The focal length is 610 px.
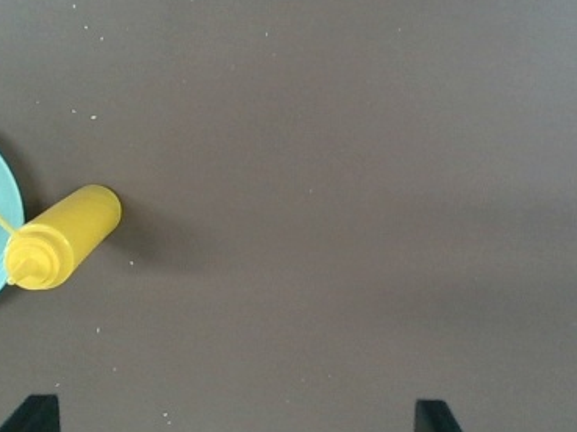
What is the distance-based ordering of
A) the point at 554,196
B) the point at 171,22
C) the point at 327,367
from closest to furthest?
the point at 171,22 < the point at 554,196 < the point at 327,367

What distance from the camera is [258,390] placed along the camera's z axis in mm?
593

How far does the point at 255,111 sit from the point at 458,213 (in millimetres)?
205

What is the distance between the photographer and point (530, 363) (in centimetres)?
58.8

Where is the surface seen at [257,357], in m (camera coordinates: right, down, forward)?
(-0.030, 0.135, 0.584)

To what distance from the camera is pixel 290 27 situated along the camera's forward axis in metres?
0.511

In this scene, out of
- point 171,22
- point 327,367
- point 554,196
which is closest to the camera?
point 171,22

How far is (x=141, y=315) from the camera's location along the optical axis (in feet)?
1.881

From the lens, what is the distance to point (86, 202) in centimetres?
48.8

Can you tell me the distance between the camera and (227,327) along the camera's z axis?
577 mm

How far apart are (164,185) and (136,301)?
0.115m

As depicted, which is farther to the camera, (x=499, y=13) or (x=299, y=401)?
(x=299, y=401)

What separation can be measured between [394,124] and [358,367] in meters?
0.234

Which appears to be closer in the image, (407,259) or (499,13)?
(499,13)

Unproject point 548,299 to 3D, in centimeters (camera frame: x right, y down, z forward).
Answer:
(24.4, 7.8, 57.3)

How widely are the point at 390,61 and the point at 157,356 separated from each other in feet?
1.142

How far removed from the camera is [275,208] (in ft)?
1.799

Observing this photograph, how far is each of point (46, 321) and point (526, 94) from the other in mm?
487

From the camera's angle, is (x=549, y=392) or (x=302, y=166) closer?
(x=302, y=166)

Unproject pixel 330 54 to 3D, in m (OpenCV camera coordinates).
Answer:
(0.036, -0.139, 0.516)

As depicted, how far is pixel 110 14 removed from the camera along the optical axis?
50.7 cm

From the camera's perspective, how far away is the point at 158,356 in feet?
1.916

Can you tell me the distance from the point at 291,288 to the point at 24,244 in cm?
24.9
